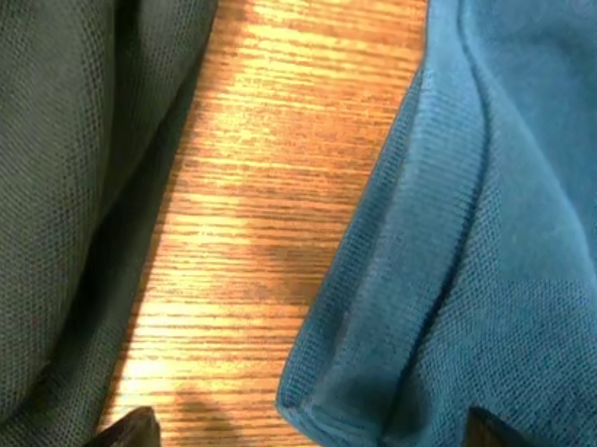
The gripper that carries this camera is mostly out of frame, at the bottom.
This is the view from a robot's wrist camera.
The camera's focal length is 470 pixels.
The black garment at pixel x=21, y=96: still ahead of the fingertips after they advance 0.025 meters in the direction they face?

no

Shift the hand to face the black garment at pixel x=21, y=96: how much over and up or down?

left: 0.05 meters; up: 0.06 meters

